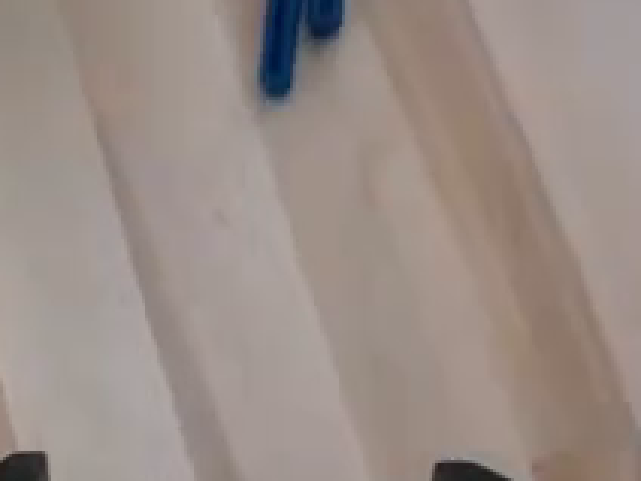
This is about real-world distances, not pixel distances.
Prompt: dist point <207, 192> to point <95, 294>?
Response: About 1.8 inches apart.

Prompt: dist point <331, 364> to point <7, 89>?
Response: About 4.9 inches apart.

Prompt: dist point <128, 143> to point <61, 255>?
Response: About 1.6 inches apart.

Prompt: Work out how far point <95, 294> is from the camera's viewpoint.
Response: 10.6 inches, roughly.

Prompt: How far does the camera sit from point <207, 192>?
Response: Somewhere near 11.3 inches.

